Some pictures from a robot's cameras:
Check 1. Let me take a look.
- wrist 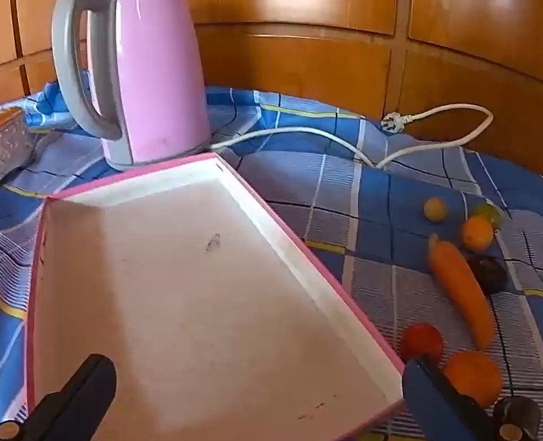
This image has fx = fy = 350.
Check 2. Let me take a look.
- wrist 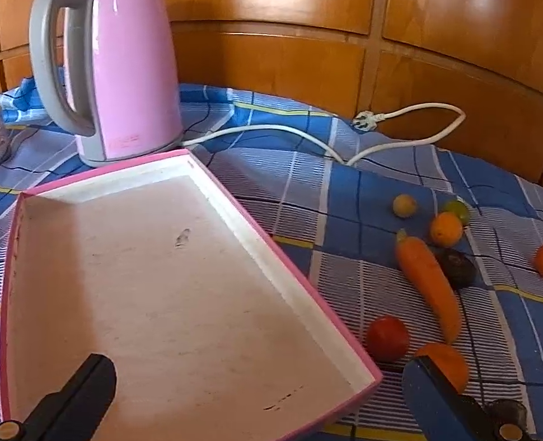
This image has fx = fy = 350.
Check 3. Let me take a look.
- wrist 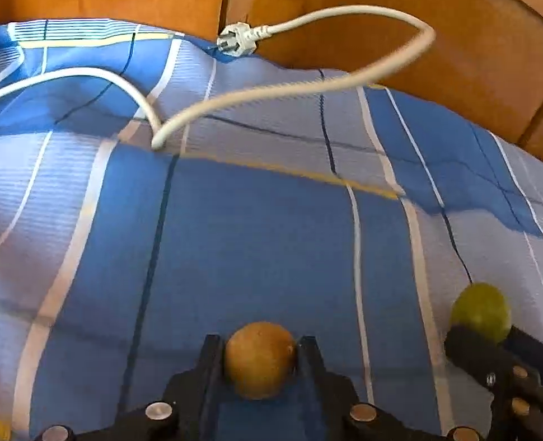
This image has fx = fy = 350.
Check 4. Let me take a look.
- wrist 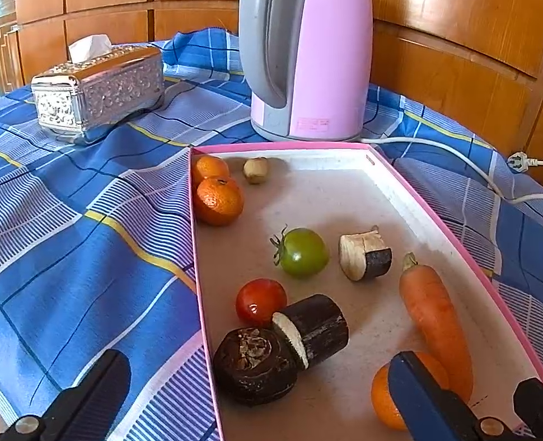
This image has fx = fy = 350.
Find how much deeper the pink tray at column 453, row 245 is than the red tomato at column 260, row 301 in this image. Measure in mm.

52

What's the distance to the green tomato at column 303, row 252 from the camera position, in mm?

216

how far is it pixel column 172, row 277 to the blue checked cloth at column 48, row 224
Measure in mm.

142

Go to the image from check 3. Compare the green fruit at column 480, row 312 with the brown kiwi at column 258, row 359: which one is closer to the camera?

brown kiwi

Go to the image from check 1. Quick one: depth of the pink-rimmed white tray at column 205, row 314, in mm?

217

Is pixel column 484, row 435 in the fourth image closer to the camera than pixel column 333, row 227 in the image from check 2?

yes

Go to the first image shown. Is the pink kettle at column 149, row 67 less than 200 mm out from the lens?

no

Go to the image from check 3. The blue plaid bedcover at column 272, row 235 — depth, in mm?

162

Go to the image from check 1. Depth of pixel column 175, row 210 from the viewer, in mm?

316

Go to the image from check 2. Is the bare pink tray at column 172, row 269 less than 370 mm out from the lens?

yes

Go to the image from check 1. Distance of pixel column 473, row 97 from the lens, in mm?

458

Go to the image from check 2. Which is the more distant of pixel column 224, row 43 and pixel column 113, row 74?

pixel column 224, row 43

